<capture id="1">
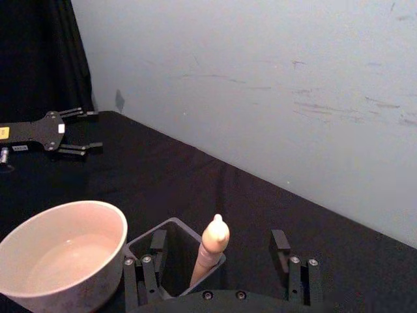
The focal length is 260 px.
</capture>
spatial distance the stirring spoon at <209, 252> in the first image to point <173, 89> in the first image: 0.512 m
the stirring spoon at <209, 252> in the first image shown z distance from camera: 0.166 m
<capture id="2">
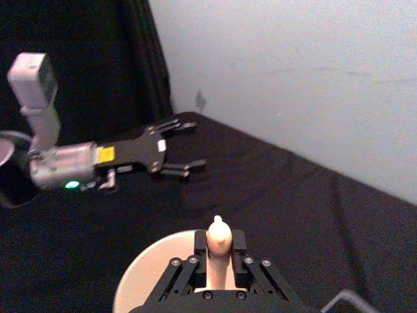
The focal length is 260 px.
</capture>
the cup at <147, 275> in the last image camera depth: 0.276 m
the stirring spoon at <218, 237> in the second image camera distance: 0.147 m
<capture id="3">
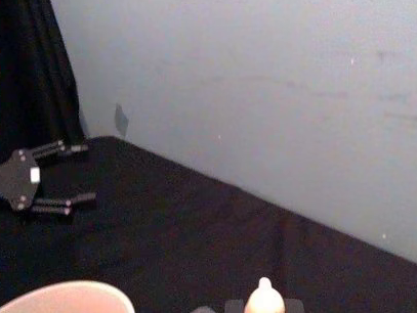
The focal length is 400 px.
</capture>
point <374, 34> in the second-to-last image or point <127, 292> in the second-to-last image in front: point <127, 292> in the second-to-last image
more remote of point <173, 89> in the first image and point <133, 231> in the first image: point <173, 89> in the first image
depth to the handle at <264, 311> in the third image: 0.142 m
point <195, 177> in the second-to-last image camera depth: 0.525 m
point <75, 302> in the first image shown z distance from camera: 0.239 m
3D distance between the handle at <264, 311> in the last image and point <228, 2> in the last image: 0.464 m
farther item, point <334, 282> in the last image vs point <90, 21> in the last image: point <90, 21> in the last image
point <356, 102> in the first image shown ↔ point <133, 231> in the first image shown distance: 0.363 m
